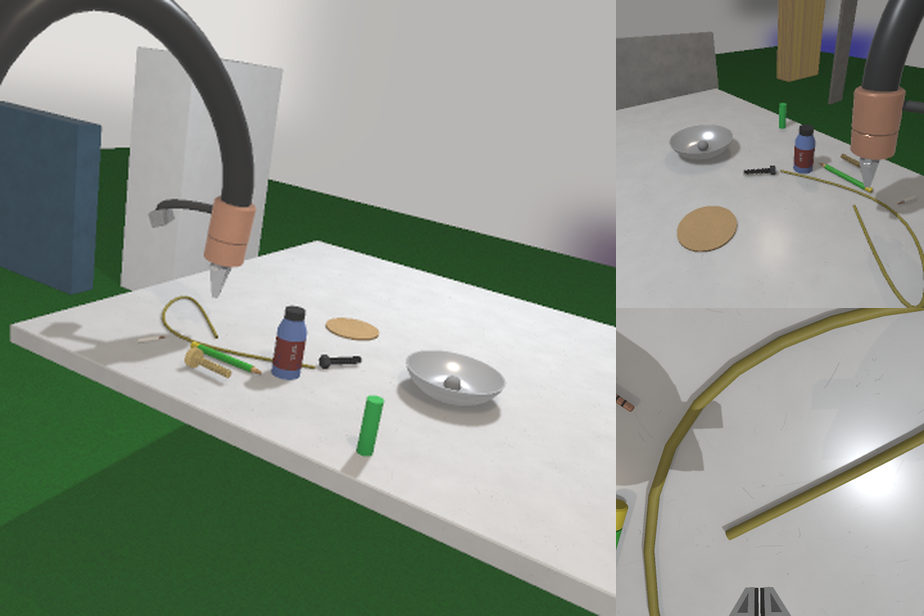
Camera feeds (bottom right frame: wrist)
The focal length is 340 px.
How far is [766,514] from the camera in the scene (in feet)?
0.603

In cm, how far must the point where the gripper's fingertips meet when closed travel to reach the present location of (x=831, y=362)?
10.7

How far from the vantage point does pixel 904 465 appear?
0.605 feet

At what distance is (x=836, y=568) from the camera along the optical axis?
0.206 meters

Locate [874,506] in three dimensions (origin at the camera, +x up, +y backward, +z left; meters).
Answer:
(-0.025, -0.192, -0.058)

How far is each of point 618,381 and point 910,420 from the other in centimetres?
14.3

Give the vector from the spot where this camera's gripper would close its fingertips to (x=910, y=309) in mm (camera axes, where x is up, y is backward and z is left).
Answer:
(116, -23, -65)

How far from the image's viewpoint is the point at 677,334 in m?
0.153

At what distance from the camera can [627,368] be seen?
0.156m

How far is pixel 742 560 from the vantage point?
0.654 ft

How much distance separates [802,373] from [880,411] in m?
0.044

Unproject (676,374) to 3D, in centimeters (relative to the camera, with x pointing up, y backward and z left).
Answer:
(4.1, -15.9, 4.3)

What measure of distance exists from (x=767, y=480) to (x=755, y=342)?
0.228 feet

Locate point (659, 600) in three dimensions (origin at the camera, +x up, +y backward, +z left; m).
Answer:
(-0.083, -0.206, 0.067)

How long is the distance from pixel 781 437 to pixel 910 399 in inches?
2.59

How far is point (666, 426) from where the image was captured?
0.167 meters

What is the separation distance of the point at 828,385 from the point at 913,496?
0.260 ft

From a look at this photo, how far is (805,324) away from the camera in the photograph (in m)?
0.155

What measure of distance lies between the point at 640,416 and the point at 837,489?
0.108m

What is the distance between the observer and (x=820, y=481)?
0.184m
